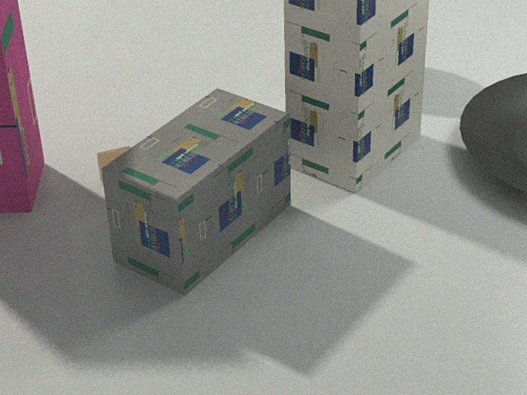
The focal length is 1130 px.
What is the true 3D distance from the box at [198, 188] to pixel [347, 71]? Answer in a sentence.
Measured point to point, the box at [198, 188] and pixel [347, 71] are 14.1 cm apart.
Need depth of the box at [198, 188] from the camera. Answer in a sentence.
The box at [198, 188] has a depth from the camera of 70.5 cm.
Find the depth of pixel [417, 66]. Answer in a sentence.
Measured from the camera, pixel [417, 66] is 83.4 cm away.
